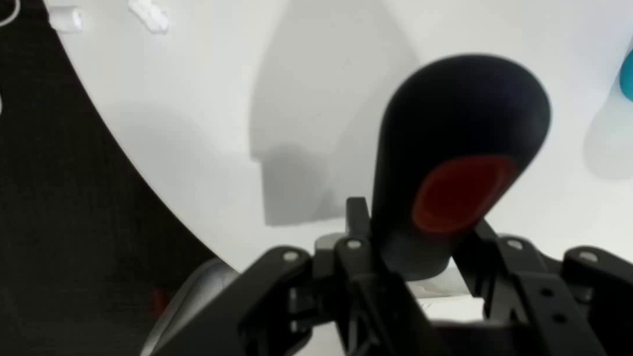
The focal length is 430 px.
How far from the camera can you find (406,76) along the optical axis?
34.3cm

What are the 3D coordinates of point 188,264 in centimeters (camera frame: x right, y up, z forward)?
(-39.1, -26.3, 132.1)

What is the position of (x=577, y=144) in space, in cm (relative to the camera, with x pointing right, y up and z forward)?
(24.7, 3.2, 39.9)

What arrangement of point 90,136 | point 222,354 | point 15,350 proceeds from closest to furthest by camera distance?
point 222,354
point 90,136
point 15,350

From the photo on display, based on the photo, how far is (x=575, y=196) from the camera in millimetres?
432

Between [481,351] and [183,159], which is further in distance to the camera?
[183,159]

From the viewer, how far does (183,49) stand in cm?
30.6

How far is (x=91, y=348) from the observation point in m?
1.42

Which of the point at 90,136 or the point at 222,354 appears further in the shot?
the point at 90,136

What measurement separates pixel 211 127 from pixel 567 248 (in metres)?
0.41

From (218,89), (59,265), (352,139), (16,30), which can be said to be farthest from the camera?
(59,265)

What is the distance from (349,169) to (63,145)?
978 millimetres

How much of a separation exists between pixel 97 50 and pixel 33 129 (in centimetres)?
94.2

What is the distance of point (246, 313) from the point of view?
0.10m

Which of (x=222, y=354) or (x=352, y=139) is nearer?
(x=222, y=354)

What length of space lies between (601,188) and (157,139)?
43.0cm

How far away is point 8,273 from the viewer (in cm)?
125.0

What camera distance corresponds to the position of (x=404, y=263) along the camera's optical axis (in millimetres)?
150

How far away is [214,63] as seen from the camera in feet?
1.03

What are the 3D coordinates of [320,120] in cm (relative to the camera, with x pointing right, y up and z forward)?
(0.4, 4.7, 35.2)

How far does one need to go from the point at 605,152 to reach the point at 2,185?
1302mm

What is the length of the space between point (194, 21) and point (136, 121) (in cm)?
8.7

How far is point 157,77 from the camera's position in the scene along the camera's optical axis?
31.3cm
